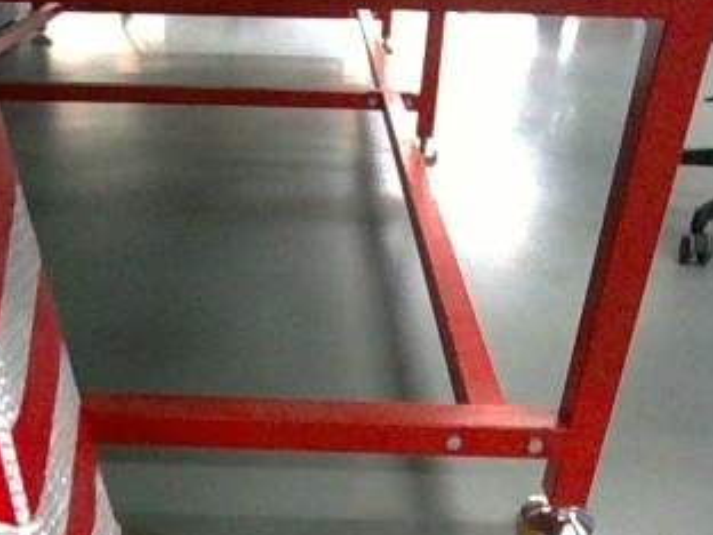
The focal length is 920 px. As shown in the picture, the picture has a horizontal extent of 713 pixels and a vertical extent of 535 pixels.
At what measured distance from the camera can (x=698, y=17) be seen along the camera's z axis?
2.346ft

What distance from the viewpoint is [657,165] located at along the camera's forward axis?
2.501ft

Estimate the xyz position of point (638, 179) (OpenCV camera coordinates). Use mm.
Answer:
(224, -68, 768)

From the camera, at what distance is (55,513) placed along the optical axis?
0.593m

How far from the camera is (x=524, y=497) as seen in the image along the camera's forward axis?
3.273 feet

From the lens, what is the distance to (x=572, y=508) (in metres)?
0.919

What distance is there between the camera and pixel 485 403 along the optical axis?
0.914 metres

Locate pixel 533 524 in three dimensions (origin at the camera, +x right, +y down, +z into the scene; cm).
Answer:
(18.1, 26.4, 92.8)

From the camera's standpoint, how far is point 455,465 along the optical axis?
104.1 cm

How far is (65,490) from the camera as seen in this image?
0.622 m

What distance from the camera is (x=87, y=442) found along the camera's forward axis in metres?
0.687

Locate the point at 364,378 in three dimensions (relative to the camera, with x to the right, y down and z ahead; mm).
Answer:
(9, 146, 1190)
